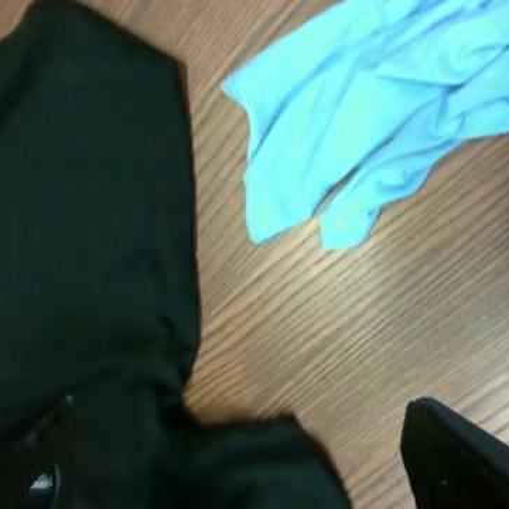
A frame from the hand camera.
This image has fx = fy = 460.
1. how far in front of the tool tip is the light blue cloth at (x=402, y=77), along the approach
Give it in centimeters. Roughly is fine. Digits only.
20
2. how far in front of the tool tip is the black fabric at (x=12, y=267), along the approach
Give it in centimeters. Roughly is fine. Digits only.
32
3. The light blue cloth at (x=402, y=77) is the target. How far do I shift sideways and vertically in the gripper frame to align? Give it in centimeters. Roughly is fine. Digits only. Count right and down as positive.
(9, -5)
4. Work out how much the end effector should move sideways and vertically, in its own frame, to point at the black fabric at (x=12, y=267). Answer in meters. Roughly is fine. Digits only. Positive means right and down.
(-0.22, 0.12)
